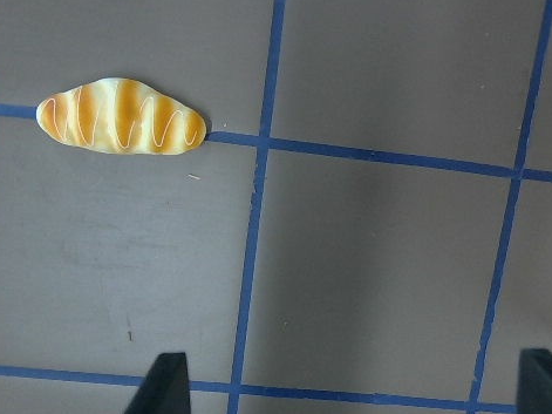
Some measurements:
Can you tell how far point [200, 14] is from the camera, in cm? 46 centimeters
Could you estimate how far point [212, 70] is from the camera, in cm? 47 centimeters
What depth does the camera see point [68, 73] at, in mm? 470 millimeters
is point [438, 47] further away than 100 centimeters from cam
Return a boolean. false
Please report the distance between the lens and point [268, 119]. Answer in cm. 48 centimeters
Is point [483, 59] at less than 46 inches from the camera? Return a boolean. true
